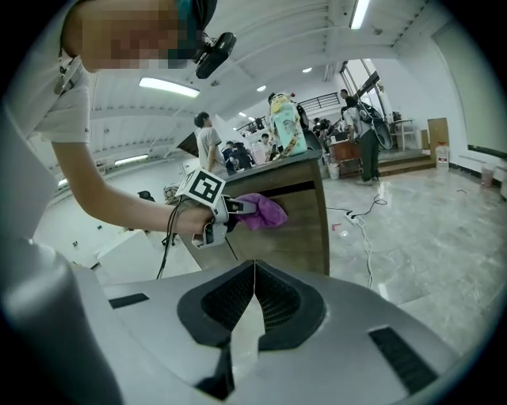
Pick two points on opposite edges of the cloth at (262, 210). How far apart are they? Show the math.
True size ≈ 9.8 cm
Edge pixels: (262, 194), (262, 228)
Apparent size = 228 − 194 = 34 px
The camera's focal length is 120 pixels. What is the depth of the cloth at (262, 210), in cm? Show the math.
Depth = focal length × true size / apparent size = 120 × 9.8 / 34 = 34.6 cm
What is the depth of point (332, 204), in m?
1.412
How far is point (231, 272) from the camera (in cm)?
8.1
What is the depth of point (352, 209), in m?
1.147
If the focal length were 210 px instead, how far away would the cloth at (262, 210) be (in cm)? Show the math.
Depth = focal length × true size / apparent size = 210 × 9.8 / 34 = 60.5 cm
